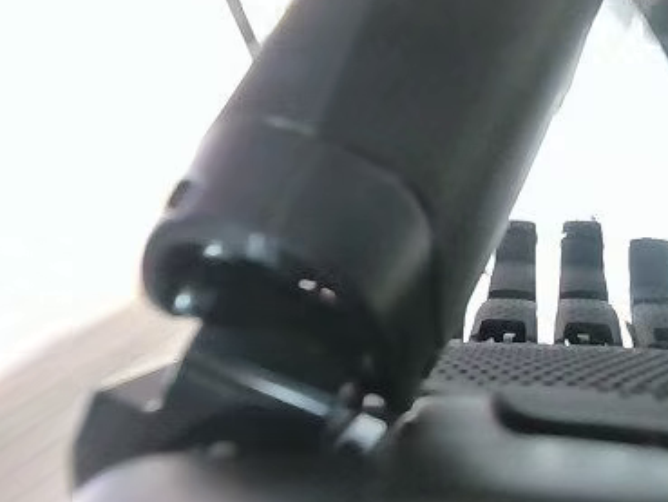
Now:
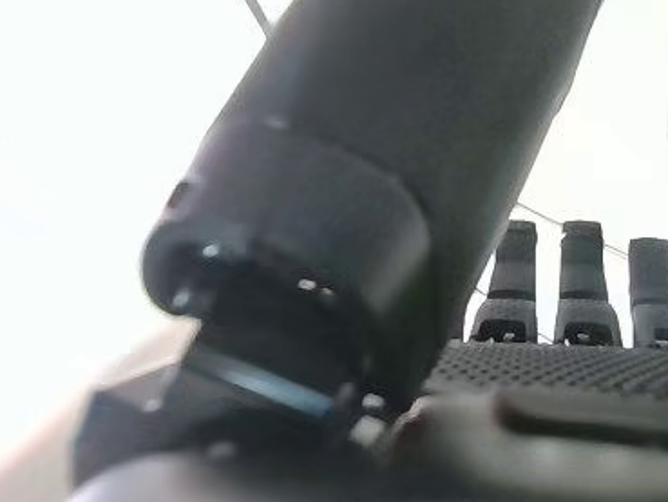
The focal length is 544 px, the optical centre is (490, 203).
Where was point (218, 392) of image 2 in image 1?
on the gripper
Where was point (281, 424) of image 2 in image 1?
on the gripper
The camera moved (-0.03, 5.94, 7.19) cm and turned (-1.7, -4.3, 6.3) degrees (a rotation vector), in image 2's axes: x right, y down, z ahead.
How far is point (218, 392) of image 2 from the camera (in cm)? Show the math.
Match in image 1: it moves with the camera, so can't triangulate
Estimated depth ≈ 4.9 cm
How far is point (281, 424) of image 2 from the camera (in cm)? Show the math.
Match in image 1: it moves with the camera, so can't triangulate
Estimated depth ≈ 4.9 cm
